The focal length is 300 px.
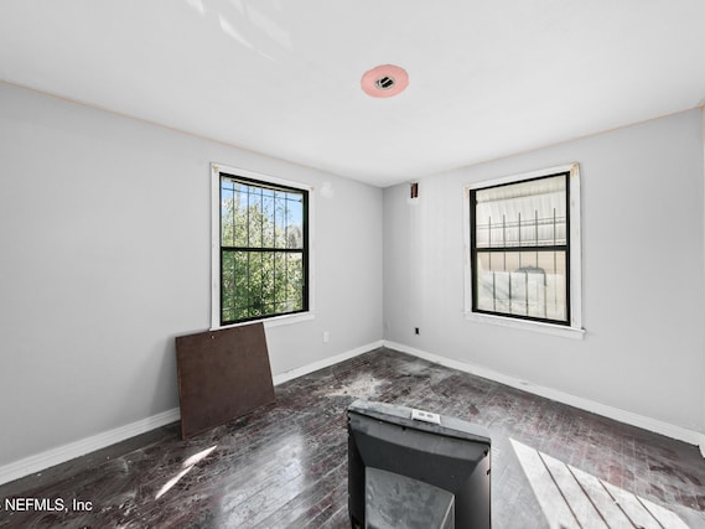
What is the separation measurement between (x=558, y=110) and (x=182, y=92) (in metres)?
2.75

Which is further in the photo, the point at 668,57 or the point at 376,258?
the point at 376,258

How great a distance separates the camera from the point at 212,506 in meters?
1.74

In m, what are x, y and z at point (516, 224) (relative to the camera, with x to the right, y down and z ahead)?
(1.82, -0.44, 3.36)

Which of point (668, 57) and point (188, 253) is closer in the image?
point (668, 57)

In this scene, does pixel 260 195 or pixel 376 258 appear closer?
pixel 260 195

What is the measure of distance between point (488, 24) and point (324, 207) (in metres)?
2.64

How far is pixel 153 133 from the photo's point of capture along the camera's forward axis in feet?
8.28

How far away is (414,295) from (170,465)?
10.6 ft

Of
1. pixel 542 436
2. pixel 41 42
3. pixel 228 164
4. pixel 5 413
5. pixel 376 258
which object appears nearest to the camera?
pixel 41 42

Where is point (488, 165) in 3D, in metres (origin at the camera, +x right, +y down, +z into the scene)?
(1.58, -1.15, 3.49)

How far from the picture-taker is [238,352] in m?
2.91

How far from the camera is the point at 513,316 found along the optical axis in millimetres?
3371

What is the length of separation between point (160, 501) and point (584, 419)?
10.8ft

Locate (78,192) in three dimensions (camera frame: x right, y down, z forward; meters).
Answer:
(-1.99, -0.52, 2.19)

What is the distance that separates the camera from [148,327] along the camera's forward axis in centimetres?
250

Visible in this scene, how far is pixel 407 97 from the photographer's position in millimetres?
2100

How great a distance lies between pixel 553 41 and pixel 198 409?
3477 mm

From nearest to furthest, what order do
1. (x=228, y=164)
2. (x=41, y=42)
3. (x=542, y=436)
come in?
(x=41, y=42) → (x=542, y=436) → (x=228, y=164)

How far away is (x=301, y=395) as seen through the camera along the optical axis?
3.10 m

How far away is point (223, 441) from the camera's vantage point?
235 centimetres

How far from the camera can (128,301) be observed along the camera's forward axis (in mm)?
2395

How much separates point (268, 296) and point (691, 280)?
373cm
